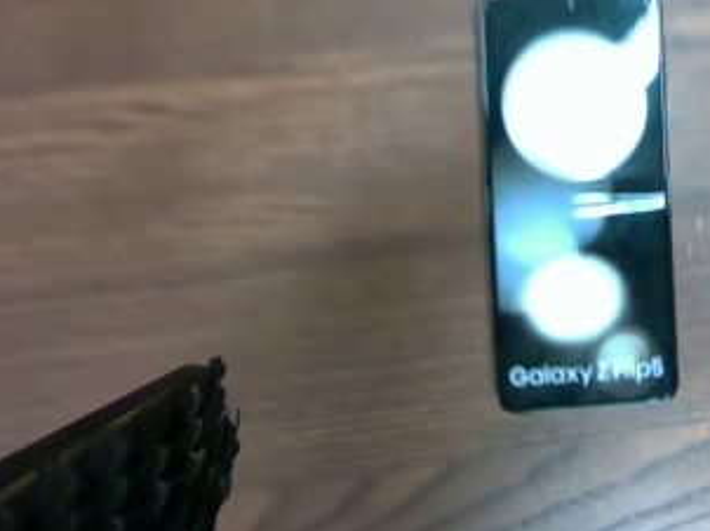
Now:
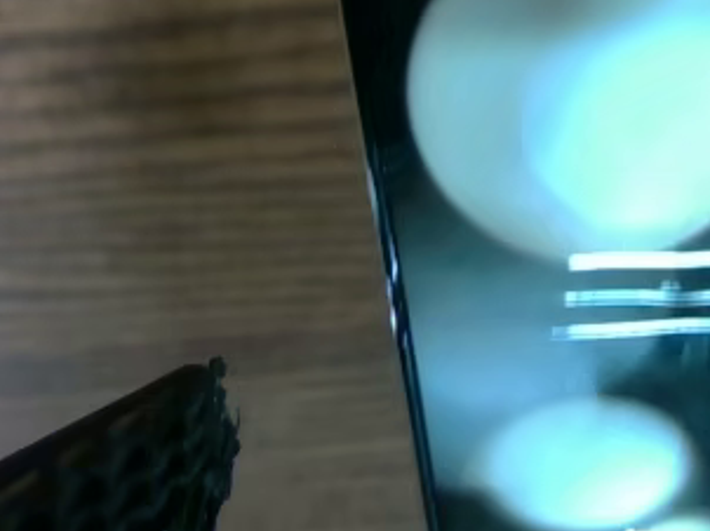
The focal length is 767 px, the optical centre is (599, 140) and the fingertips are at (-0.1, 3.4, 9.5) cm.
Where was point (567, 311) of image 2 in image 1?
[565, 204]
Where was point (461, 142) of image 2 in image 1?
[521, 124]
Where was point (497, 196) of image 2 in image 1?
[534, 148]
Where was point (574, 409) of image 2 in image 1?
[568, 259]
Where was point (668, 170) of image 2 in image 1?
[605, 134]
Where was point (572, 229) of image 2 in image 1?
[565, 165]
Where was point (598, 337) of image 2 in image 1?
[579, 217]
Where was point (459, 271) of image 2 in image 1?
[518, 182]
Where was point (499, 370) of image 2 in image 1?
[533, 236]
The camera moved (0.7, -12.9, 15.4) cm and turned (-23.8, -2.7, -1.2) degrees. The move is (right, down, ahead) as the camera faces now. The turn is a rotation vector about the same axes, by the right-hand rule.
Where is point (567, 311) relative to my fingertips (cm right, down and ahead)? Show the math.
In image 1: (565, 204)
Lens distortion: small
Without the rotation = (565, 204) rotated by (23.8, 2.7, 1.2) degrees = (603, -125)
Parallax in y = -125 - 311 = -436 px
Pixels from centre = -125 - 140 = -265 px
Depth = (focal length * move down - pixels from centre * move ahead) / parallax = (767 * (-12.9) - (-265) * 15.4) / (-436) = (-9894.3 - (-4081)) / (-436) = -5813.3 / (-436) = 13.3 cm
Right of the camera = (x - centre x) * depth / focal length = (567 - 599) * 13.3 / 767 = -0.6 cm
Down from the camera = (y - centre y) * depth / focal length = (311 - 140) * 13.3 / 767 = 3.0 cm
Offset = (right, down, depth) - fingertips = (-0.6, 3.0, 13.3) - (-0.1, 3.4, 9.5) = (-0.5, -0.4, 3.8) cm
Is that point where the fingertips would close? no
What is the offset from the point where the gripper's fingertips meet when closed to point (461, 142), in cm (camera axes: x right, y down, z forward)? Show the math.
In image 1: (521, 124)
Lens distortion: small
Without the rotation = (521, 124) rotated by (23.8, 2.7, 1.2) degrees = (556, -218)
Parallax in y = -218 - 142 = -360 px
Pixels from centre = -218 - 140 = -358 px
Depth = (focal length * move down - pixels from centre * move ahead) / parallax = (767 * (-12.9) - (-358) * 15.4) / (-360) = (-9894.3 - (-5513.2)) / (-360) = -4381.1 / (-360) = 12.2 cm
Right of the camera = (x - centre x) * depth / focal length = (461 - 599) * 12.2 / 767 = -2.2 cm
Down from the camera = (y - centre y) * depth / focal length = (142 - 140) * 12.2 / 767 = 0.0 cm
Offset = (right, down, depth) - fingertips = (-2.2, 0.0, 12.2) - (-0.1, 3.4, 9.5) = (-2.1, -3.4, 2.7) cm
Is that point where the fingertips would close? no
